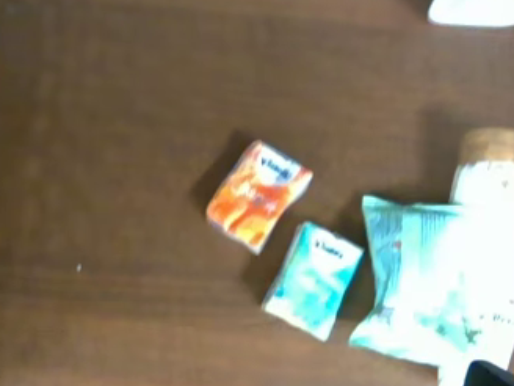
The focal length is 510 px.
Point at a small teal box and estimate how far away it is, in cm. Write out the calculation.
Pixel: (314, 281)
Edge pixels: (292, 326), (334, 234)
Span in the image = √((334 - 292)² + (326 - 234)²) = 101 px
True span ≈ 7.6 cm
Depth = focal length · true span / span in the image = 510 · 7.6 / 101 = 38.4 cm
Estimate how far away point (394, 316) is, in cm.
36.1
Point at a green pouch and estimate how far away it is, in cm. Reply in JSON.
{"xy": [411, 294], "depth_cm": 36.5}
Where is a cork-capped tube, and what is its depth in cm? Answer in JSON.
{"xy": [489, 220], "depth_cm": 38.1}
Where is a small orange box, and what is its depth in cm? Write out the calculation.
Pixel: (257, 192)
Edge pixels: (229, 235), (284, 156)
Span in the image = √((284 - 229)² + (235 - 156)²) = 96 px
True span ≈ 7.8 cm
Depth = focal length · true span / span in the image = 510 · 7.8 / 96 = 41.4 cm
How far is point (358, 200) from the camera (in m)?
0.425
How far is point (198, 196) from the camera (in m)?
0.421
